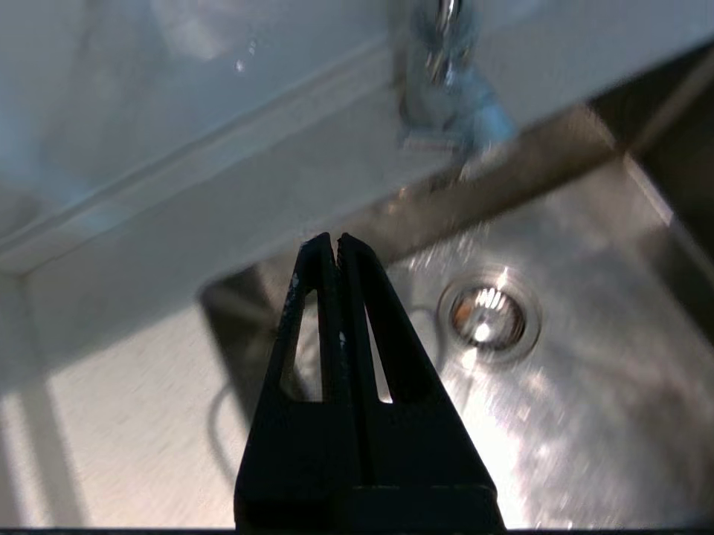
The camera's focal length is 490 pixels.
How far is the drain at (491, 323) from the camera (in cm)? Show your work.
True span ≈ 11.4 cm
Edges: (478, 271), (502, 364)
Apparent span = √((502 − 478)² + (364 − 271)²) = 96 px
Depth = focal length × true span / apparent span = 490 × 11.4 / 96 = 58.2 cm
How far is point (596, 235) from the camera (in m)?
0.56
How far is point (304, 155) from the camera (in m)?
0.44
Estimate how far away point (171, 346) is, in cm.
40.6
